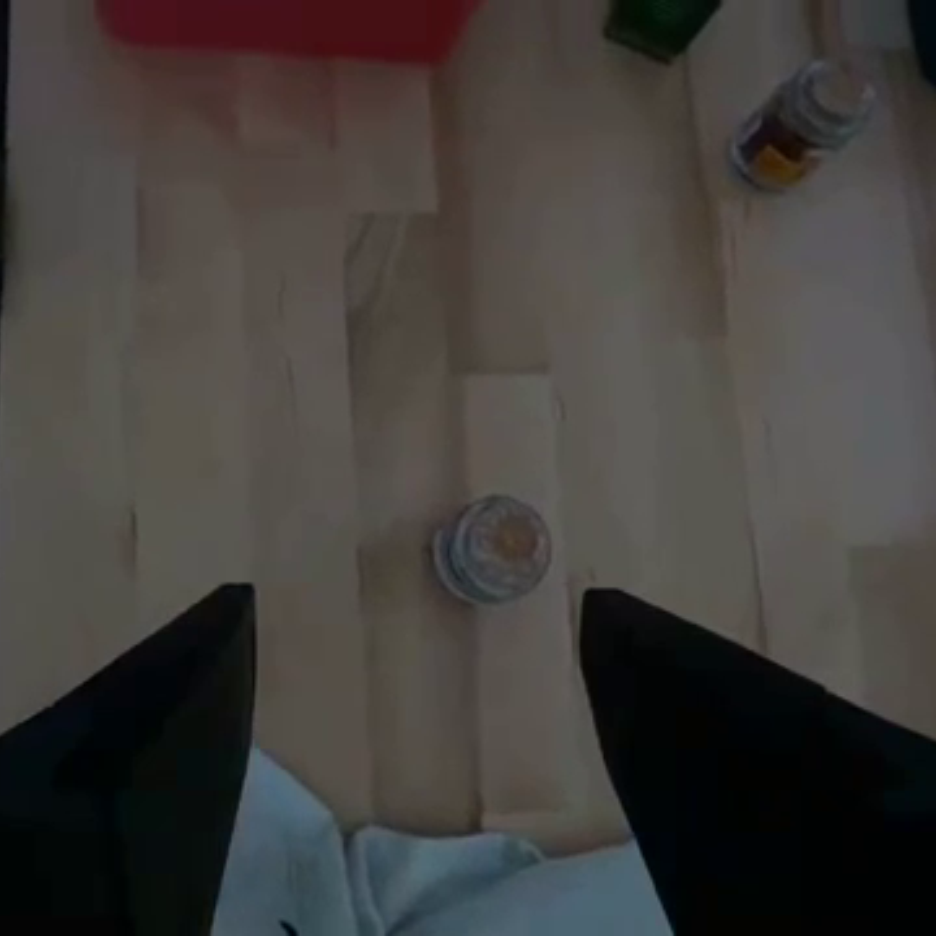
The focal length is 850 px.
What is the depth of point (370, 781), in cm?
34.5
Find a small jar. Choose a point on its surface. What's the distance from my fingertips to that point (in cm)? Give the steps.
Where the fingertips would meet: pixel (429, 616), depth ≈ 10.9 cm
Small jar: pixel (807, 120), depth ≈ 37.5 cm
Forward = object depth − fingertip depth = 37.5 − 10.9 = 26.6 cm
Right of the fingertips ≈ 19.6 cm
Down from the fingertips ≈ -17.7 cm
Straight-line distance = √(forward² + right² + down²) = √(26.6² + 19.6² + (-17.7)²) = 37.5 cm
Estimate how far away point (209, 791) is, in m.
0.082
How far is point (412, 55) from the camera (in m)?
0.406
